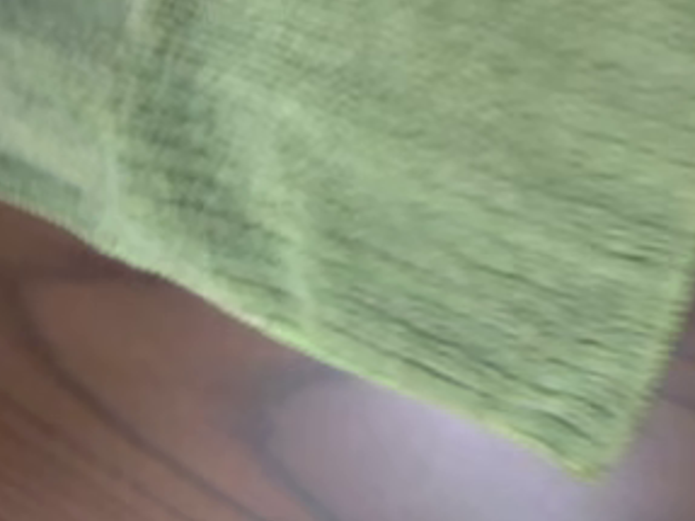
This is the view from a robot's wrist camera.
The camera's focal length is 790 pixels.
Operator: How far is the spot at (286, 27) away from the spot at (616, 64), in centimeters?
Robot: 8.1
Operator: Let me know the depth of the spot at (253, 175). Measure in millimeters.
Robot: 213
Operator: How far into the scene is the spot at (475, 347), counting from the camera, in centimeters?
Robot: 18.8
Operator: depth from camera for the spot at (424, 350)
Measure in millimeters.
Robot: 196
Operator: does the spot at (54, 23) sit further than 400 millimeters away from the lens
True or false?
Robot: false
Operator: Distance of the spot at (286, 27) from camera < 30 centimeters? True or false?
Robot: true
